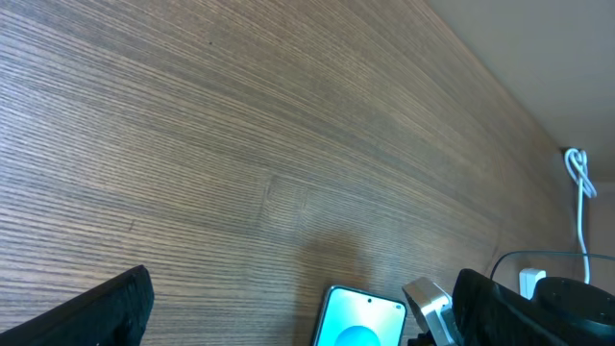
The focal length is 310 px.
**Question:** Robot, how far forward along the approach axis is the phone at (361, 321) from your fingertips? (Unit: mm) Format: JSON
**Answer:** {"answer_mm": 121}

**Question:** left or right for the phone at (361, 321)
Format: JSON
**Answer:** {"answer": "right"}

